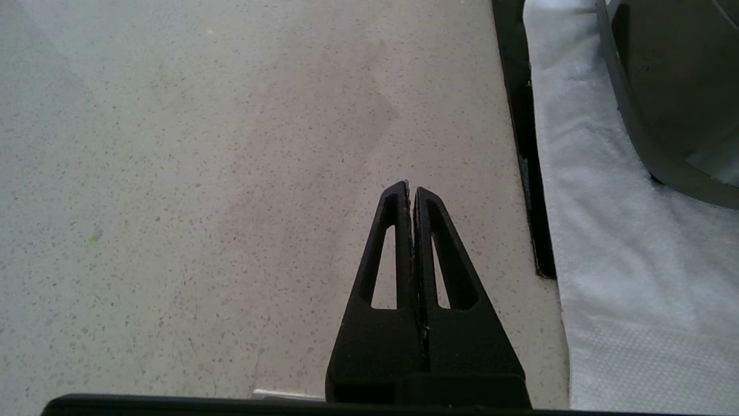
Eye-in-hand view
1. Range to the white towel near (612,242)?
0.317 metres
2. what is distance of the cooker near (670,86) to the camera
0.296 metres
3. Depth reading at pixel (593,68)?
0.401 metres
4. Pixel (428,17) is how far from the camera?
0.462 metres
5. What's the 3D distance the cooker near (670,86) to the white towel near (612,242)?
0.131 metres
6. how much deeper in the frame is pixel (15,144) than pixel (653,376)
0.066 metres
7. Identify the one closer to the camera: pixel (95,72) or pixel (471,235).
pixel (471,235)
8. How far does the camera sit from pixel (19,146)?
0.336 metres
